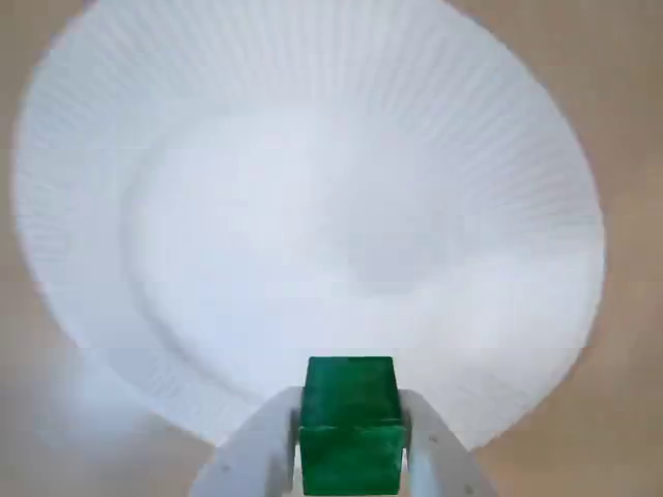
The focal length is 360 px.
hey which is further back, point [35, 234] or point [350, 434]
point [35, 234]
hey which is further back, point [613, 386] or point [349, 439]
point [613, 386]
Estimate the camera's range to point [473, 282]. [metres] Number only.
0.129
How far off is point [623, 294] from whoever took this picture? [metres] Number only.
0.135
I want to know how far point [623, 294] is from point [177, 284]. [metres] Number only.
0.168
